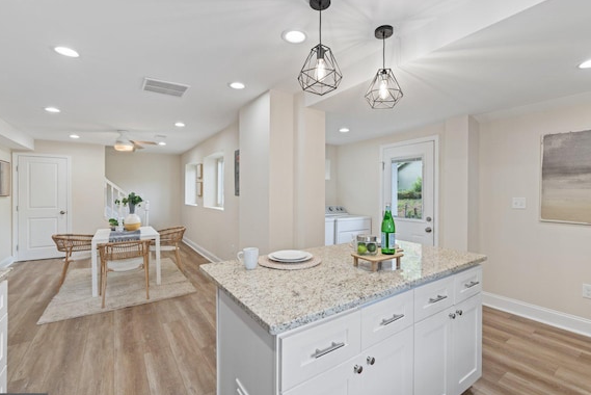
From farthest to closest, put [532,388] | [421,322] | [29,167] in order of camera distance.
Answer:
[29,167]
[532,388]
[421,322]

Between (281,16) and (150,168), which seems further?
(150,168)

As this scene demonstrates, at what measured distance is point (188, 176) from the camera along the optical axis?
7.14 metres

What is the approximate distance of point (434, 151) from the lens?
3.63 m

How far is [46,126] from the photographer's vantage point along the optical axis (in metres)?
4.56

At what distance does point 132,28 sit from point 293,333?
2.07m

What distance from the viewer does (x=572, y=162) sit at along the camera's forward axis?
2.59 m

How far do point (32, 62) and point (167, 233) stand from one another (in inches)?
97.4

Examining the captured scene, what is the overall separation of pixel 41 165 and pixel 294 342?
6898 millimetres

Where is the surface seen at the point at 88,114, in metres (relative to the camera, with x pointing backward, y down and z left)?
(-3.94, -1.11, 2.75)

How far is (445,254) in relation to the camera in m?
1.94

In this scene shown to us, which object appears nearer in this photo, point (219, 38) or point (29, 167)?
point (219, 38)

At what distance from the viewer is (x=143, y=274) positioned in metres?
4.58

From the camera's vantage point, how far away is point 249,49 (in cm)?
211

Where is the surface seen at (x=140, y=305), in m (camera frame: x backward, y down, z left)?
(-3.40, 1.24, 1.77)

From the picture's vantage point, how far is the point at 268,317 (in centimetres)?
101

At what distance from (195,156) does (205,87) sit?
12.6 ft

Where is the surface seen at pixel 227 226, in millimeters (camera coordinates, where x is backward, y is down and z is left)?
(-4556, 447, 1049)

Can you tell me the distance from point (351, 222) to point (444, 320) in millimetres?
3104

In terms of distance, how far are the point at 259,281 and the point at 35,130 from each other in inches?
216

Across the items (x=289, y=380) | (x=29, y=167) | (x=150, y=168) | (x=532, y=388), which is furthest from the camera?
(x=150, y=168)

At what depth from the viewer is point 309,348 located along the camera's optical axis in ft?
3.46

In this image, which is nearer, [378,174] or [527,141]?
[527,141]
